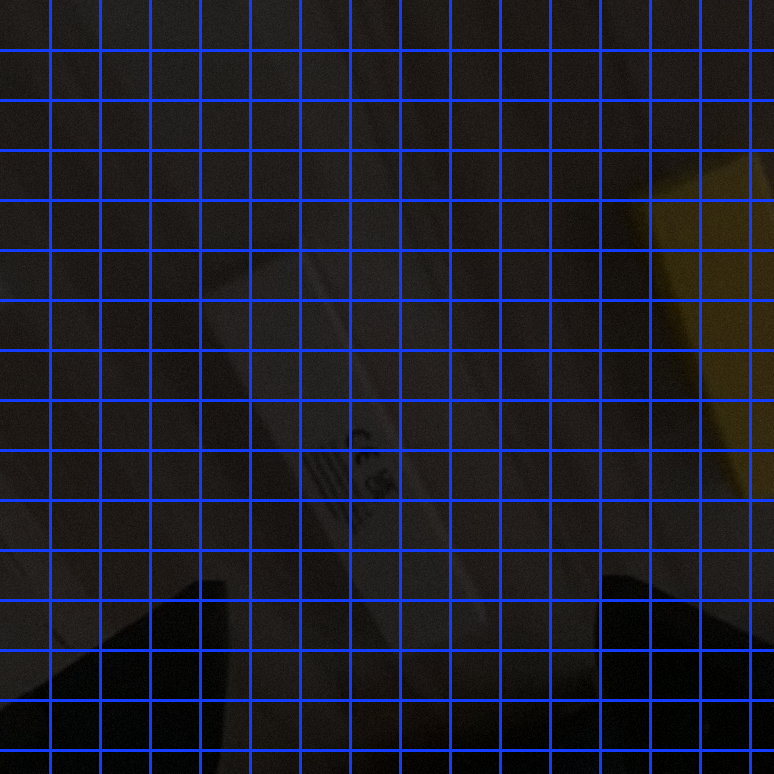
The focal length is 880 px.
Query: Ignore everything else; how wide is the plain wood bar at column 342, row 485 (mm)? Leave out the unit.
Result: 31
